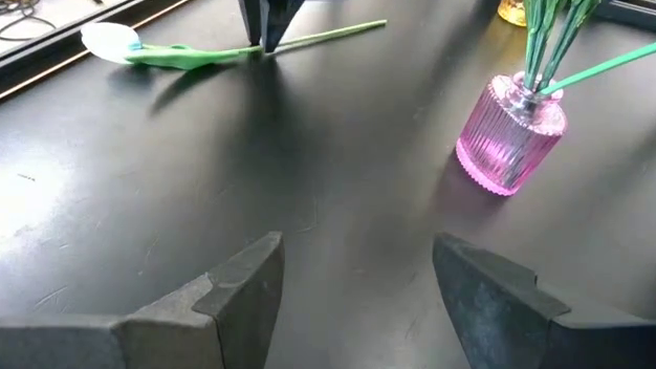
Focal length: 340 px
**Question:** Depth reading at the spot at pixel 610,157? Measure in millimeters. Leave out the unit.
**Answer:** 308

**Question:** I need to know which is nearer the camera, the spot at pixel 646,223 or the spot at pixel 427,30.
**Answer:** spot at pixel 646,223

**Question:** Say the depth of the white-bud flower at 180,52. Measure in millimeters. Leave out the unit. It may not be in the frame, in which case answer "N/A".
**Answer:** 328

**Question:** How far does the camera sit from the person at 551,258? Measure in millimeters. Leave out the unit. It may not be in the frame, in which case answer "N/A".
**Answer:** N/A

